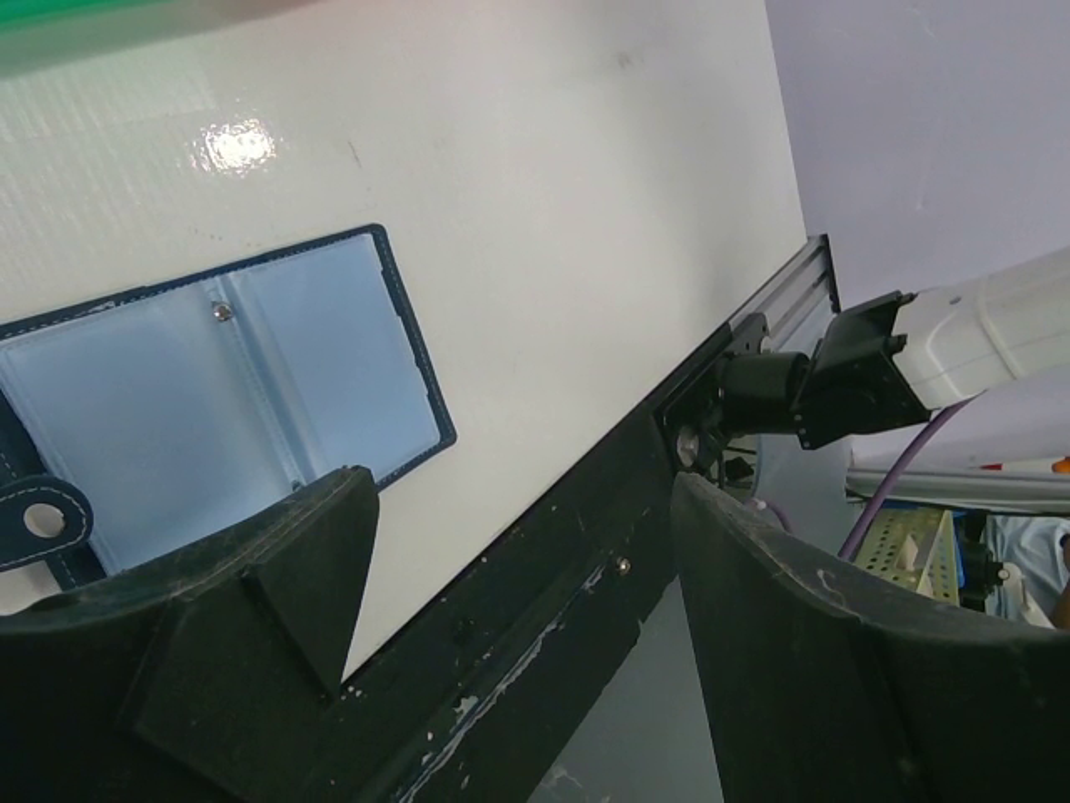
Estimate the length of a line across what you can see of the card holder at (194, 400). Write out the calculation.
Physical size ≈ 14.5 cm
Edge pixels: (42, 458), (419, 335)
Size in pixels = √((419 − 42)² + (458 − 335)²) = 397 px
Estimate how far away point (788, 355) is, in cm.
47.9
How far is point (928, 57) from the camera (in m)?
0.58
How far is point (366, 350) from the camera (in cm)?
26.6
